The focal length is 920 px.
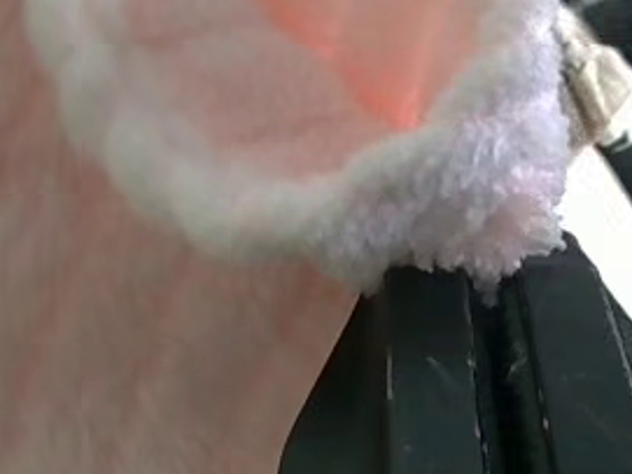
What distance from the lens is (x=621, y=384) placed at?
6.7cm

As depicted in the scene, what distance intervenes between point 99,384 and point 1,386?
0.036ft

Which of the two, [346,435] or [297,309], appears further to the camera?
[297,309]

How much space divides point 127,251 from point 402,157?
0.116ft

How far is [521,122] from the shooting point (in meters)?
0.074

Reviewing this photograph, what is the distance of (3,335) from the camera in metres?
0.100

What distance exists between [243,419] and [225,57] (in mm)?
37

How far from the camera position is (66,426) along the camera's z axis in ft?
0.326

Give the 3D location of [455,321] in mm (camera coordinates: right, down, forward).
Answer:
(11, 6, 70)

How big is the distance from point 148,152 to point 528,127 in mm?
33

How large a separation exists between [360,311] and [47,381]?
0.137 ft

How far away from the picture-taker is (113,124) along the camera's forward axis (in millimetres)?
83

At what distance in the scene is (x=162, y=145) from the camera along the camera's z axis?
0.265ft

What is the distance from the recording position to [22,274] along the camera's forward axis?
0.099 meters

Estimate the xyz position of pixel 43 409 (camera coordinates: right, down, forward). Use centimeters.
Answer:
(-2.8, 1.8, 10.0)

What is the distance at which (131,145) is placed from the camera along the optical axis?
8.1cm

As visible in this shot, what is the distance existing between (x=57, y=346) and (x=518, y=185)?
0.053 metres

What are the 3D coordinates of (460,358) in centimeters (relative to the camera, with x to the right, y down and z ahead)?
(1.1, 0.9, 6.7)

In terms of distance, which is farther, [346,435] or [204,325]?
[204,325]

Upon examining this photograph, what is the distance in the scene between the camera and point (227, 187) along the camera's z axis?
0.077 meters
